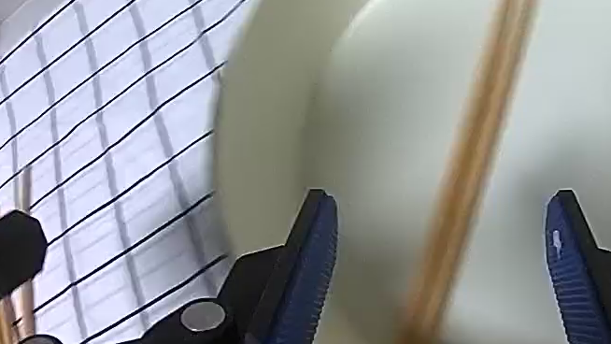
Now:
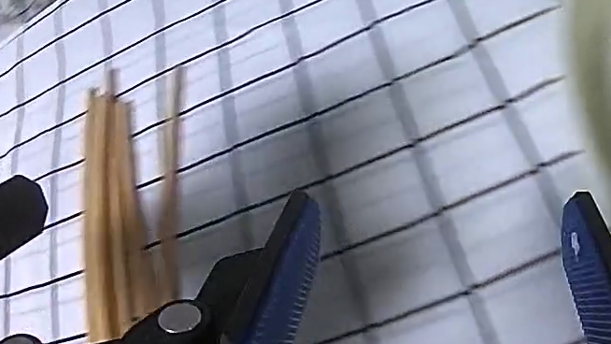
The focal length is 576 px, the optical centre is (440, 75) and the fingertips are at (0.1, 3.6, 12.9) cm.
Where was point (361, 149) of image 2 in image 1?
[148, 222]
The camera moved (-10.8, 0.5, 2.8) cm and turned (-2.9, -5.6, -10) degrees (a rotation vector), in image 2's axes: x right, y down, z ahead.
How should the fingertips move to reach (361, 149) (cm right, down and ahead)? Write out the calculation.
Same point in image 1: (148, 222)
Lens distortion: too large to triangulate
Estimated depth: about 28.1 cm
Right of the camera = (x - centre x) * depth / focal length = (361 - 440) * 28.1 / 576 = -3.9 cm
Down from the camera = (y - centre y) * depth / focal length = (149 - 75) * 28.1 / 576 = 3.6 cm
Offset = (right, down, depth) - fingertips = (-3.9, 3.6, 28.1) - (0.1, 3.6, 12.9) = (-4.0, 0.0, 15.2) cm
Would closing now pinch that exact spot? no
